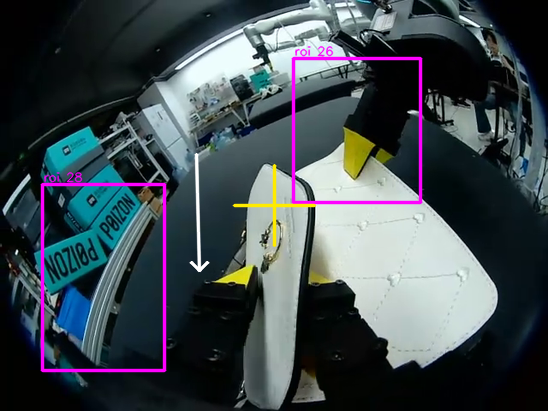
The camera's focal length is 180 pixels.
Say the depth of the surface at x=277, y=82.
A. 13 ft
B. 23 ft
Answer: A. 13 ft
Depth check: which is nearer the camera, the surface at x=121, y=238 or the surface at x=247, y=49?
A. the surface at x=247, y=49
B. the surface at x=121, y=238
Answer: B. the surface at x=121, y=238
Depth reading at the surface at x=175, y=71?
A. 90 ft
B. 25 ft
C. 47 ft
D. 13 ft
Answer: D. 13 ft
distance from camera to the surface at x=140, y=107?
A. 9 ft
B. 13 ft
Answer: B. 13 ft
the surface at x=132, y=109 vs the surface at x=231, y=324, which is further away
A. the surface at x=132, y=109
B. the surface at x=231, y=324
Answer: A. the surface at x=132, y=109
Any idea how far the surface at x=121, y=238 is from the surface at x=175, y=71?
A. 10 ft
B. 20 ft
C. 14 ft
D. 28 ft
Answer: B. 20 ft
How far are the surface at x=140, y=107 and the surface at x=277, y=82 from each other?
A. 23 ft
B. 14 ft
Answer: B. 14 ft
